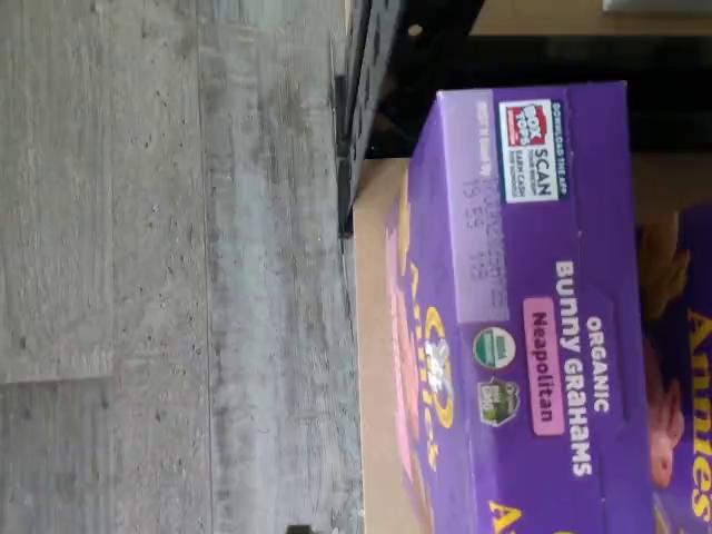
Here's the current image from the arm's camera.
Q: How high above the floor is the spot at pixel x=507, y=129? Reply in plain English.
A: It's 27.6 cm up.
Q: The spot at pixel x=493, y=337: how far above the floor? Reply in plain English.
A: It's 27.5 cm up.
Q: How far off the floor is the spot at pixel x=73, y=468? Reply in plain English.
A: Its height is 0.0 cm.
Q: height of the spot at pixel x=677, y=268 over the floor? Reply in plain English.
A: It's 20.9 cm up.
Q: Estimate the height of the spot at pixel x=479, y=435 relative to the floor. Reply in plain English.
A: It's 27.3 cm up.
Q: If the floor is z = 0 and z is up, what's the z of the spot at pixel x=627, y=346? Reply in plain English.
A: Its height is 27.7 cm.
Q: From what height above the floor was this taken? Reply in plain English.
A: The camera is at 42.9 cm.
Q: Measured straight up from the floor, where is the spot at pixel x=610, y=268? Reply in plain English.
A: It's 27.7 cm up.
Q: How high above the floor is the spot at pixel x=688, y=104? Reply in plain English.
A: It's 13.8 cm up.
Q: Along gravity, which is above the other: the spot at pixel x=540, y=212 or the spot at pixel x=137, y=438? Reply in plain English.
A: It's the spot at pixel x=540, y=212.
